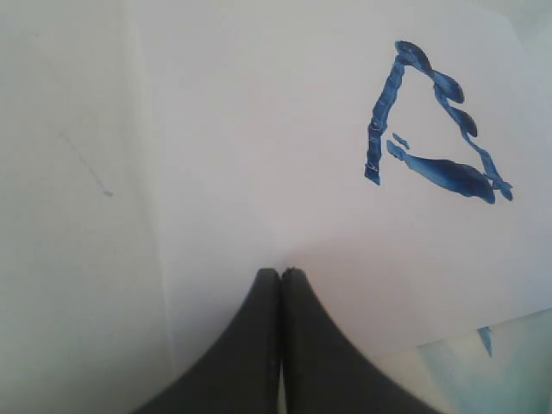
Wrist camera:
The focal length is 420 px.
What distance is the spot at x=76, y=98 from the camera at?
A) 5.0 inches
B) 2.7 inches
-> A)
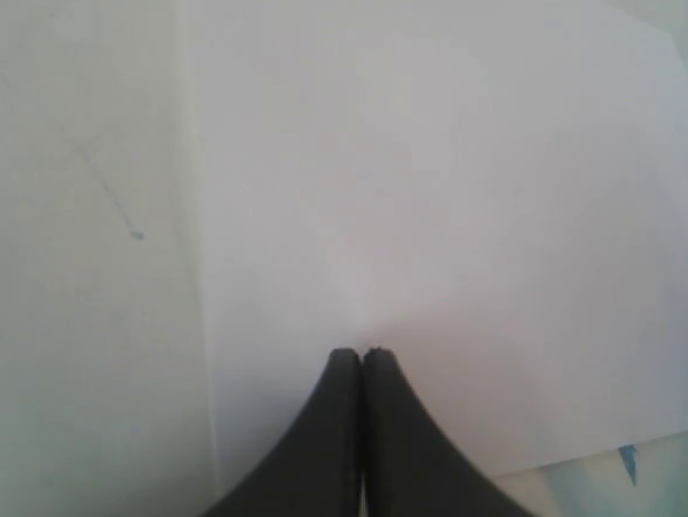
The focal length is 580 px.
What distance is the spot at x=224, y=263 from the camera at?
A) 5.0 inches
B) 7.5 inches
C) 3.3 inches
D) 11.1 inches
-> A)
